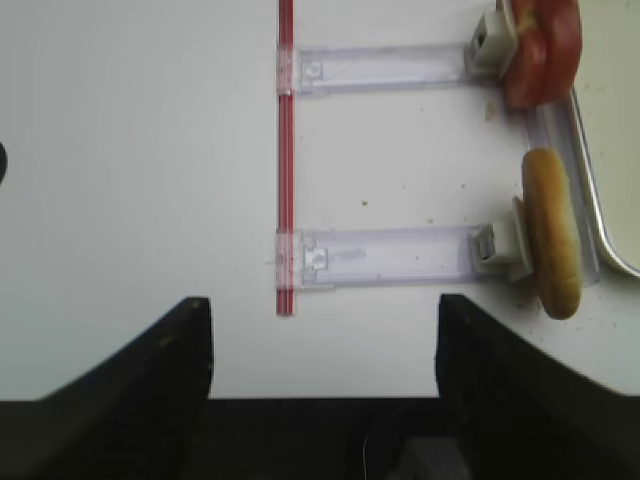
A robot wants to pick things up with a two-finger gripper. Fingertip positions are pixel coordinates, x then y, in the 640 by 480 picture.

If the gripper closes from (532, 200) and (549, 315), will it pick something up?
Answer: No

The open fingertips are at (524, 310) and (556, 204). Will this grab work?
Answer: No

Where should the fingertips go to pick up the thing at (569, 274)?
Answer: [[492, 285], [587, 226]]

